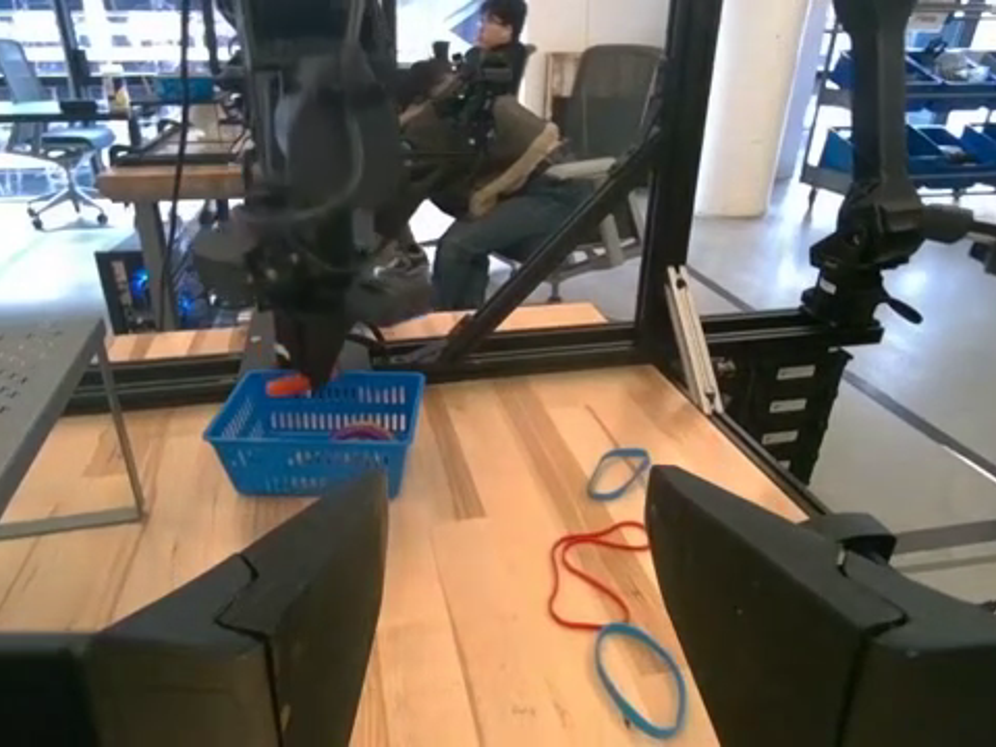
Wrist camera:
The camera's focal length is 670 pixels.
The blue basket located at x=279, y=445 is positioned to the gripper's left.
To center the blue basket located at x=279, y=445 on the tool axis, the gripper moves 14.6 cm left and 15.5 cm down.
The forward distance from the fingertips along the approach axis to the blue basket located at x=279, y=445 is 34.4 cm.
